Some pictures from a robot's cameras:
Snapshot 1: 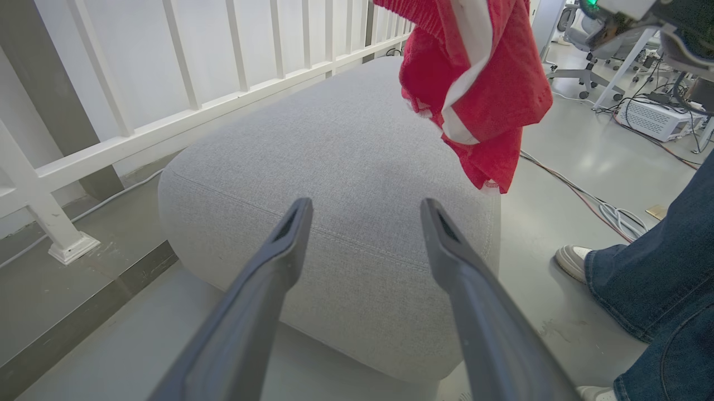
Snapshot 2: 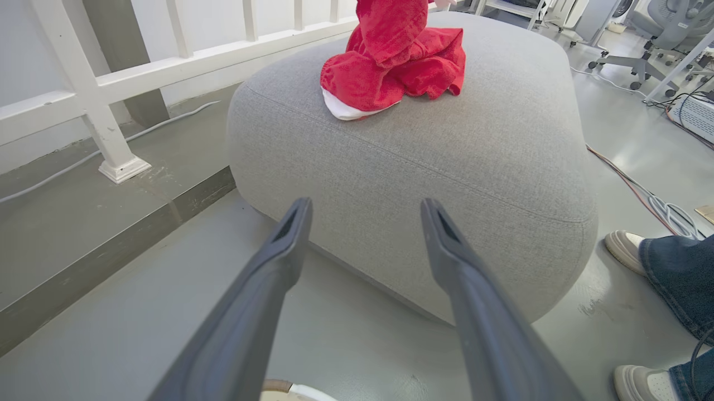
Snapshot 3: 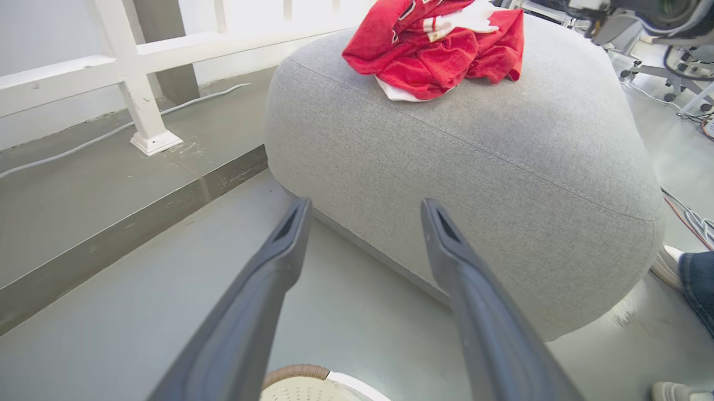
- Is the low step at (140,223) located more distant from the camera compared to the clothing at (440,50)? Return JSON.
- {"answer": true}
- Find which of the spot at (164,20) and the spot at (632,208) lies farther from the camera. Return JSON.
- {"answer": "spot at (164,20)"}
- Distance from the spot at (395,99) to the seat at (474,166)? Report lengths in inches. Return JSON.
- {"answer_in": 4.6}
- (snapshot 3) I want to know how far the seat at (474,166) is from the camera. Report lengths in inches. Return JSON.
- {"answer_in": 11.5}
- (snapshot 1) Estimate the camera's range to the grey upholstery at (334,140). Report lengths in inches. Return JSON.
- {"answer_in": 18.1}
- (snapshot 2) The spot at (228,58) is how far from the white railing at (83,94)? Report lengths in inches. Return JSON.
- {"answer_in": 12.2}
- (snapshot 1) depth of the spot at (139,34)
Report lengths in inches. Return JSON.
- {"answer_in": 30.2}
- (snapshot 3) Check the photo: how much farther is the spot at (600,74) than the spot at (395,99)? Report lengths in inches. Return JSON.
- {"answer_in": 5.9}
